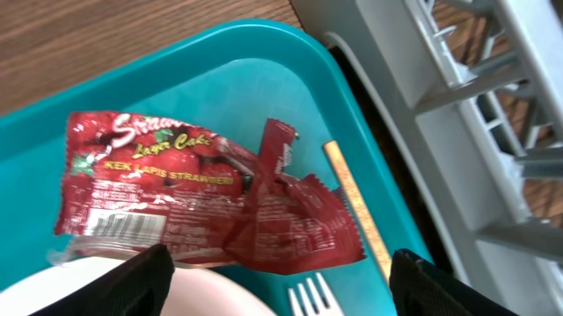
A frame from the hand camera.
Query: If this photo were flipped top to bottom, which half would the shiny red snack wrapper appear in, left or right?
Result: left
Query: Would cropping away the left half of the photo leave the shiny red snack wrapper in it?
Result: no
